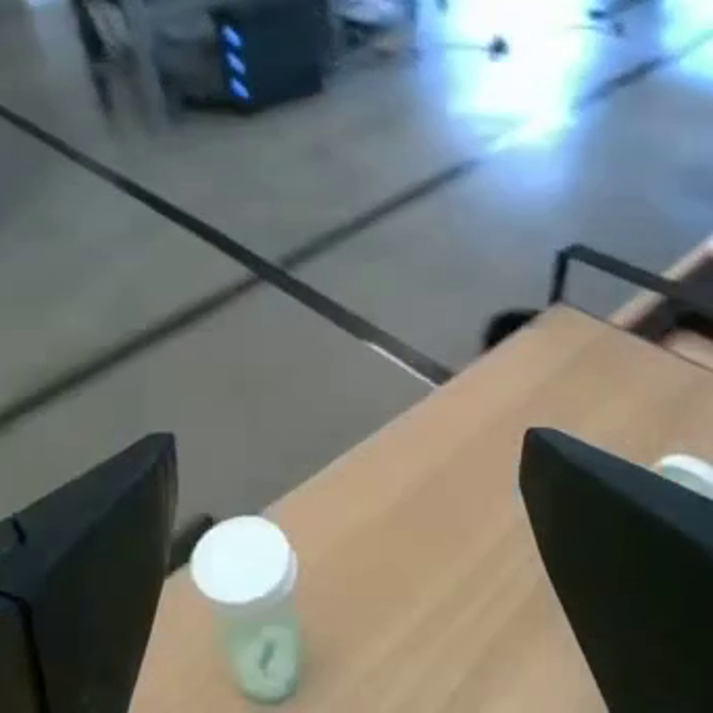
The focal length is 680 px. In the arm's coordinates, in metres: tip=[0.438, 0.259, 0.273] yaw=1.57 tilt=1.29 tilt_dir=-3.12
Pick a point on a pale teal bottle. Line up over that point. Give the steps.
Pale teal bottle: pixel (249, 607)
Where the gripper would land: below the image
Gap right in the image ≈ -0.025 m
Gap up in the image ≈ 0.020 m
Image right, in the arm's axes = (cos(yaw), sin(yaw)) = (cos(1.57), sin(1.57)) = (0.001, 1.000)
Image up, in the arm's axes = (-sin(yaw), cos(yaw)) = (-1.000, 0.001)
Move = gap right × image right + gap up × image up = -0.025 × (0.001, 1.000) + 0.020 × (-1.000, 0.001) = (-0.020, -0.025) m
Goal = tip + move = (0.438, 0.259) + (-0.020, -0.025) = (0.418, 0.234) m
Distance to move = √((-0.020)² + (-0.025)²) = 0.032 m
Lined up before moving (within 0.02 m)? 0.032 ≥ 0.02, so no
